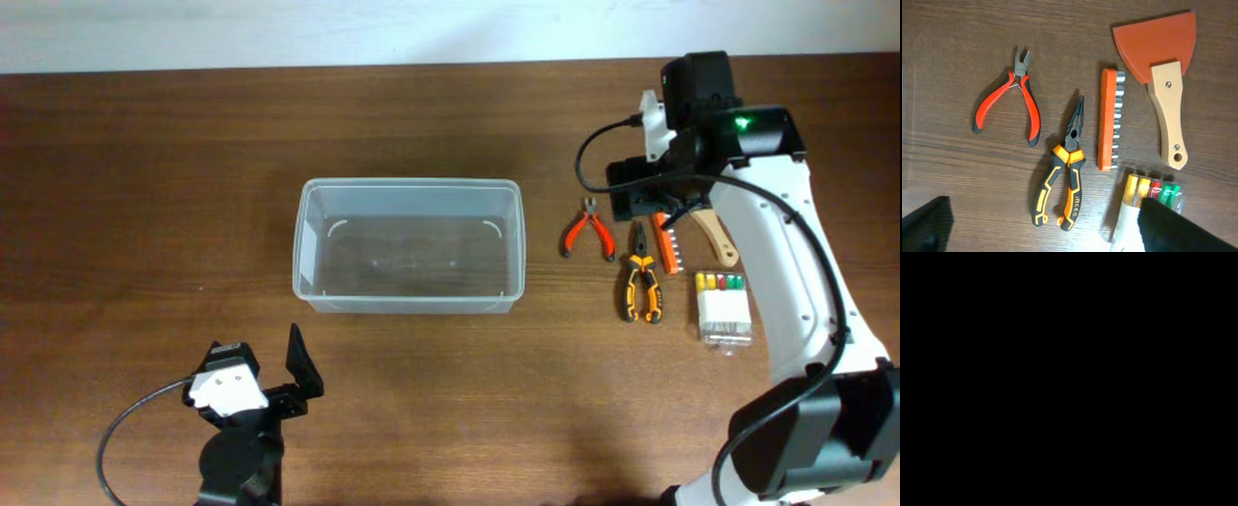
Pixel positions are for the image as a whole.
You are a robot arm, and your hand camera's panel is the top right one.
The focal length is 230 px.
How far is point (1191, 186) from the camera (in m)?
0.299
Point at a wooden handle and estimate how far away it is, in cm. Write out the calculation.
Pixel: (1161, 76)
Edge pixels: (1162, 64), (1174, 168)
Span in pixels = sqrt((1174 - 1162)^2 + (168 - 64)^2) = 105 px
Actual span ≈ 12.6 cm
Depth = focal length * actual span / span in pixels = 230 * 12.6 / 105 = 27.6 cm
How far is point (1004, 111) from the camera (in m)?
0.276
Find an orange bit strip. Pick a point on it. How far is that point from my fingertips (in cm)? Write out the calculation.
Where the fingertips would meet: pixel (1042, 208), depth ≈ 9.5 cm
Orange bit strip: pixel (1110, 118), depth ≈ 26.6 cm
Ahead = object depth - fingertip depth = 26.6 - 9.5 = 17.1 cm
Right of the fingertips ≈ 7.8 cm
Down from the fingertips ≈ -4.2 cm
Straight-line distance = sqrt(ahead^2 + right^2 + down^2) = sqrt(17.1^2 + 7.8^2 + (-4.2)^2) = 19.3 cm
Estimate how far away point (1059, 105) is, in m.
0.278
